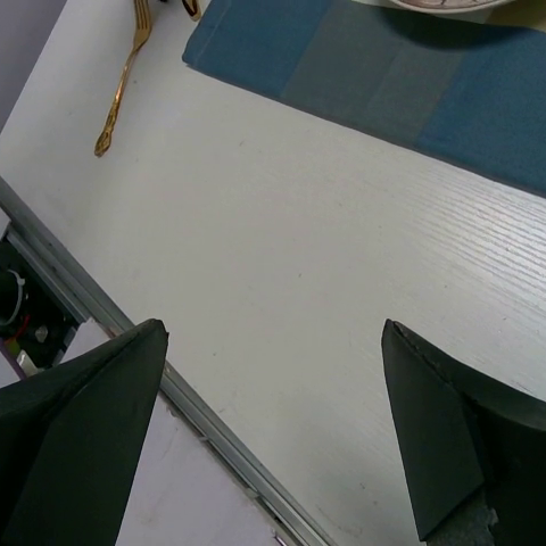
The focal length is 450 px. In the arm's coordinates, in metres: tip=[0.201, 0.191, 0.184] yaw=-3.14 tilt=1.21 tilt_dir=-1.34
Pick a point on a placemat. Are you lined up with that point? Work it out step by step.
Placemat: at (536, 99)
Going straight down, the gripper lands at: (415, 364)
Gap right in the picture ≈ 0.091 m
Gap up in the picture ≈ 0.164 m
Picture right, in the arm's axes = (cos(yaw), sin(yaw)) = (cos(-3.14), sin(-3.14)) = (-1.000, -0.002)
Picture up, in the arm's axes = (-sin(yaw), cos(yaw)) = (0.002, -1.000)
Move = gap right · picture right + gap up · picture up = 0.091 · (-1.000, -0.002) + 0.164 · (0.002, -1.000) = (-0.091, -0.164) m
Goal = tip + move = (0.201, 0.191) + (-0.091, -0.164) = (0.110, 0.027) m
Length of the move = √((-0.091)² + (-0.164)²) = 0.188 m
Lined up (within 0.02 m)? 0.188 ≥ 0.02, so no
